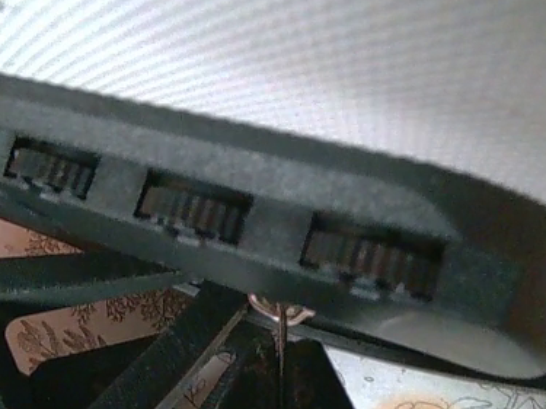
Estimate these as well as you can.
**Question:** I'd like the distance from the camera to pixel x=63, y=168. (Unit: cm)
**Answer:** ~7.5 cm

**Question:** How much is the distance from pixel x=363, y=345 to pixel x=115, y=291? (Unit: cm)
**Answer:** ~8.9 cm

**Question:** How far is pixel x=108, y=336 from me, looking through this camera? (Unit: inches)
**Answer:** ~8.8 in

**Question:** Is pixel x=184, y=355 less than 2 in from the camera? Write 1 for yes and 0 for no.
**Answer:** 0

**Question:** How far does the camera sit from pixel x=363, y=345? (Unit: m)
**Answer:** ~0.190 m

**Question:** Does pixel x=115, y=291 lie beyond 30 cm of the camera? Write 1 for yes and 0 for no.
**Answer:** 0

